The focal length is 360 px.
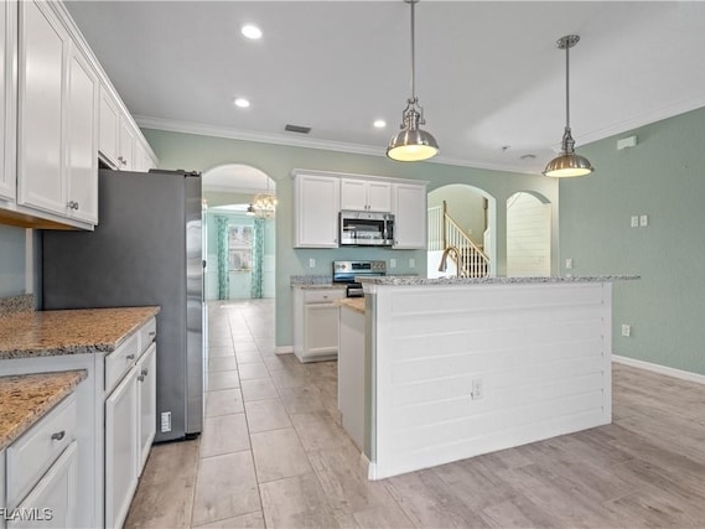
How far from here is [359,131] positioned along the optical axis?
14.9ft

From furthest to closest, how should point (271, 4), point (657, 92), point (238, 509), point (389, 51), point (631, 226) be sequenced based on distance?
1. point (631, 226)
2. point (657, 92)
3. point (389, 51)
4. point (271, 4)
5. point (238, 509)

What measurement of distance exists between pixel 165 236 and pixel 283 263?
7.86ft

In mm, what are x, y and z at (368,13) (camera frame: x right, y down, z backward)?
(109, -1660, -2373)

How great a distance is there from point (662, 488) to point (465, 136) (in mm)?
4088

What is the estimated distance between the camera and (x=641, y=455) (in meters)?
2.20

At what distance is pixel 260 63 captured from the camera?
9.89 feet

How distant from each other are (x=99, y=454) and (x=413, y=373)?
1477 millimetres

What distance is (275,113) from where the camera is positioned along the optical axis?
157 inches

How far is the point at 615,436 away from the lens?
2459 millimetres

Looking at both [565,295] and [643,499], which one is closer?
[643,499]

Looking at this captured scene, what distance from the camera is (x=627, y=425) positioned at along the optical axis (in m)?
2.61

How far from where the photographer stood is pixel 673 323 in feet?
12.2

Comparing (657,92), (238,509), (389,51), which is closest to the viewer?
(238,509)

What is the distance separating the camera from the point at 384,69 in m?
3.09

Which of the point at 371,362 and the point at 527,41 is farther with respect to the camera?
the point at 527,41

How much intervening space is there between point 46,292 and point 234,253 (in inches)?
348

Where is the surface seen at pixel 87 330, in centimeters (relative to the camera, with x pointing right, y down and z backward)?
(-114, 28, -158)

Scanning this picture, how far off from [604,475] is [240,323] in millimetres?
5993

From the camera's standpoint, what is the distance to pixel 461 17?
94.5 inches

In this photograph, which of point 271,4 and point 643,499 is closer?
point 643,499

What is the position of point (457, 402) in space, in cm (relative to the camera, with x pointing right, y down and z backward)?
(65, 85, -219)

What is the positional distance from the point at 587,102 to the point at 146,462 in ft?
16.0
